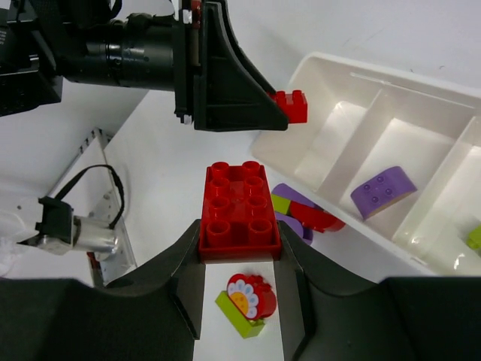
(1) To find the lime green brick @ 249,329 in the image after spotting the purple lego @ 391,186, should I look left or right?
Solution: left
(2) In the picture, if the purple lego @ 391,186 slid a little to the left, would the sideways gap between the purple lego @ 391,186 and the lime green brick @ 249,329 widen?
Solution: no
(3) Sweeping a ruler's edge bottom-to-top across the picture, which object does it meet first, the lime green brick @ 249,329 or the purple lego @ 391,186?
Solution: the lime green brick
